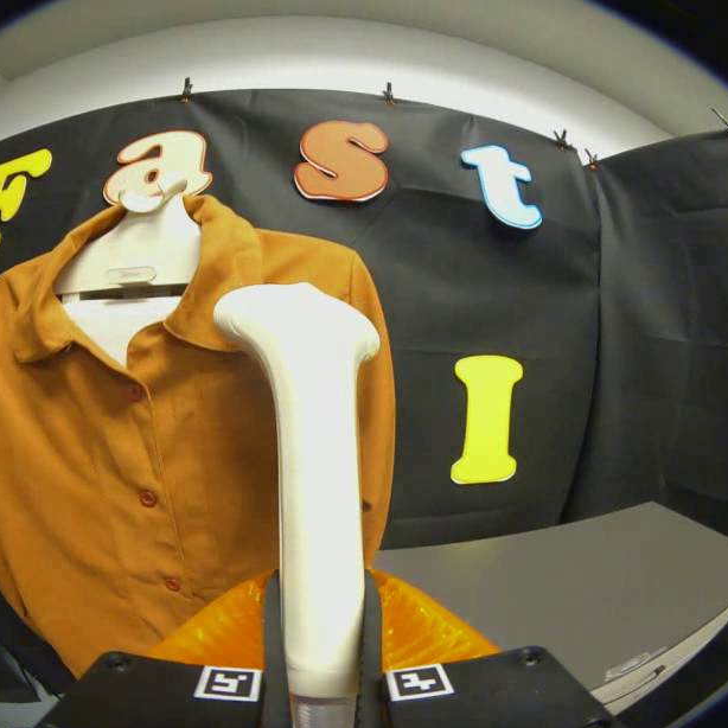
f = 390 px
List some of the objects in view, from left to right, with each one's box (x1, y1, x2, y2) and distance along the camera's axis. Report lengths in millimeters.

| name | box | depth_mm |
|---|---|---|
| yellow letter | [103, 130, 212, 205] | 613 |
| yellow letter | [451, 356, 523, 484] | 769 |

